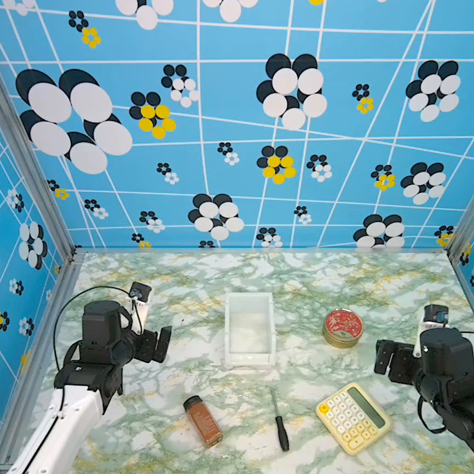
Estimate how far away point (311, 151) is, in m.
1.02
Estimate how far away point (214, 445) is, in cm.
85.9
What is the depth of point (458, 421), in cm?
53.3
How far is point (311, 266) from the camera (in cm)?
119.1
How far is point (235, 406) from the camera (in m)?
0.92
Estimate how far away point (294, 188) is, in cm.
110.4
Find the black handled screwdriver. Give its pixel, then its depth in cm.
(283, 439), 85.6 cm
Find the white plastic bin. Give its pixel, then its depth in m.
(249, 317), 1.069 m
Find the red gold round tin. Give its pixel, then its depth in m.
(342, 328), 1.004 m
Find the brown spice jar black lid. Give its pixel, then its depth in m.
(211, 435), 0.841 m
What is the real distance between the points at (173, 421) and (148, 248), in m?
0.58
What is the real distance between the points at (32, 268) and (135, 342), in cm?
52.8
